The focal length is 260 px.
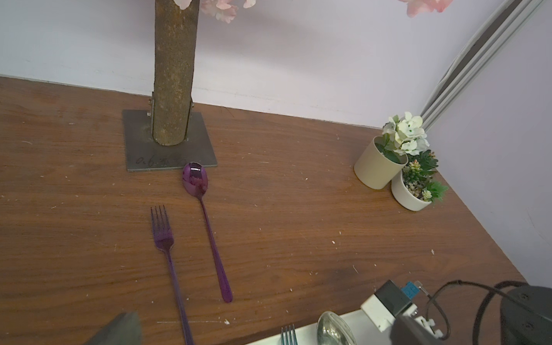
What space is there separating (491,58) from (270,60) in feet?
2.058

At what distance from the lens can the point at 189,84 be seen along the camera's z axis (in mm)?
392

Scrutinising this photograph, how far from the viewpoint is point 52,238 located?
31.0cm

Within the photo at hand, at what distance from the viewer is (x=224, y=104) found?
636mm

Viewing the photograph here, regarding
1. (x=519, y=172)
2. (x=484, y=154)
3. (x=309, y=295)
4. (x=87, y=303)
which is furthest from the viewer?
(x=484, y=154)

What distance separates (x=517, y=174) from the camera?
688 millimetres

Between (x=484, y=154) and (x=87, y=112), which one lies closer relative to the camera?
(x=87, y=112)

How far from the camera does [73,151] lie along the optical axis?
40.1 cm

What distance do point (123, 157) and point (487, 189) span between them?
891 mm

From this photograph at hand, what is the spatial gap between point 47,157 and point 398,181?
0.685m

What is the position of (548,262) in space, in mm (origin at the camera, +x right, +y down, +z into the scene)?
(622, 191, 626)

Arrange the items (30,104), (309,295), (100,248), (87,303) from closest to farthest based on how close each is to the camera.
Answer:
(87,303), (100,248), (309,295), (30,104)

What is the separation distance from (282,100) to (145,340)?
55.8cm

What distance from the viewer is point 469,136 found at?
30.96 inches

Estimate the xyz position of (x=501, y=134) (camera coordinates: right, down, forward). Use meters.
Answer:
(0.596, -0.094, 0.722)

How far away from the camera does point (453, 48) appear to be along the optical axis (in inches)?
29.90

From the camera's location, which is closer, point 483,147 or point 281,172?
point 281,172

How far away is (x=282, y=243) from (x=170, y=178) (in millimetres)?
214

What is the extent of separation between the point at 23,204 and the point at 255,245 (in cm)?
31.9

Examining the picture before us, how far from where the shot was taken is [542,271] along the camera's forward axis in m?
0.632

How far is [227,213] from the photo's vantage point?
0.431m

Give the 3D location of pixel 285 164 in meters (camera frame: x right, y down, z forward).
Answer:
(0.020, -0.014, 0.575)

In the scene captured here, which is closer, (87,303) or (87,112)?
(87,303)
